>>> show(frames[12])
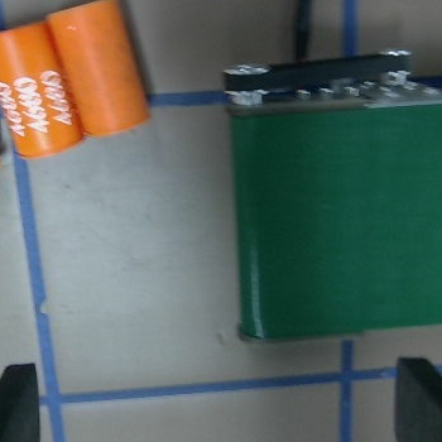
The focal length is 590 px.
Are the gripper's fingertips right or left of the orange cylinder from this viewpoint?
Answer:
Right
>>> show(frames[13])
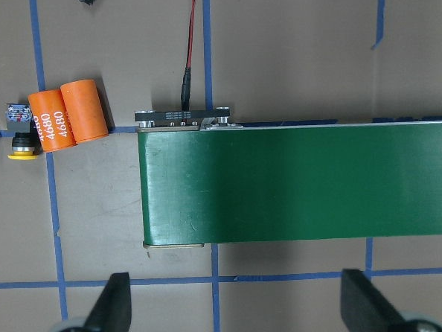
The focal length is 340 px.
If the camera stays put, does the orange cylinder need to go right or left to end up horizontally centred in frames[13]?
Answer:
Right
